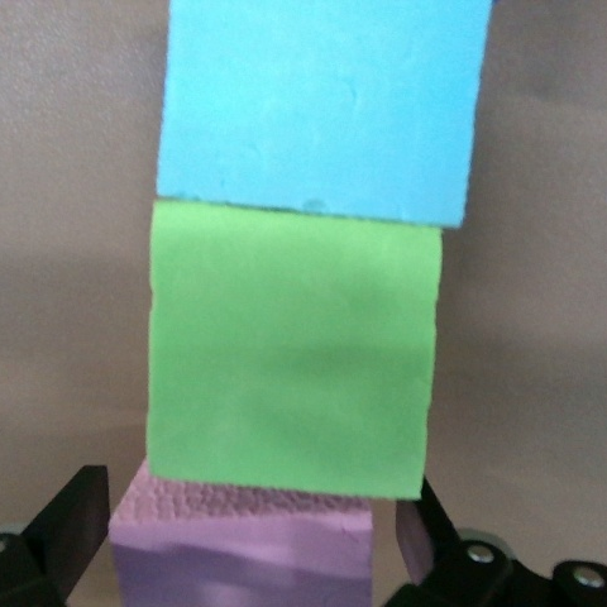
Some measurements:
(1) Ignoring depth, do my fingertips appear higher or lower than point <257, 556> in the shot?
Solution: higher
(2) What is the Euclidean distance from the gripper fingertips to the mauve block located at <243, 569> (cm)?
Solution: 5.3 cm
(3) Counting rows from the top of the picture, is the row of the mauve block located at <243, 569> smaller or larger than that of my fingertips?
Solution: larger
